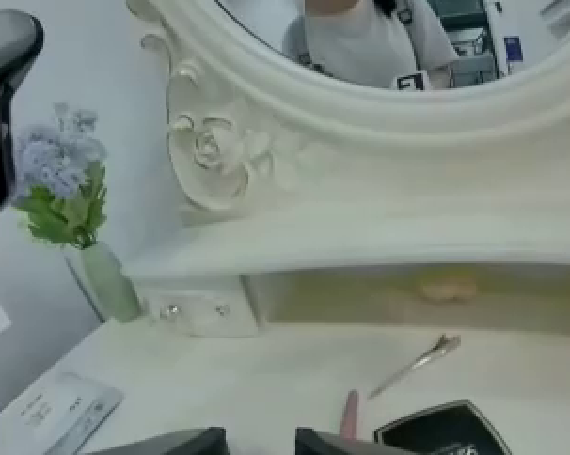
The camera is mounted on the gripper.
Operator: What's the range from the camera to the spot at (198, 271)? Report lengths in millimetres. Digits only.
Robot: 256
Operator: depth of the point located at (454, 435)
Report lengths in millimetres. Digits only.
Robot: 112
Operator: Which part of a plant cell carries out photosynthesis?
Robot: The chloroplast
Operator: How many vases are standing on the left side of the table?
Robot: There is one vase.
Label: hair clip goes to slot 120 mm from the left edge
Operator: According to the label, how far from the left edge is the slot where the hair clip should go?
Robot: 120 mm
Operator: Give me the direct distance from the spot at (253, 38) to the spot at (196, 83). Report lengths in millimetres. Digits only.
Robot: 80
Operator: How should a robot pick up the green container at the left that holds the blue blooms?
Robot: Grip it gently around its body and keep it upright so that it doesn't tip over.
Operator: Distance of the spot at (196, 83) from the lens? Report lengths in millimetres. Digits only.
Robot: 314
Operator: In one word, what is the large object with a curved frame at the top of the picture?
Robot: Mirror
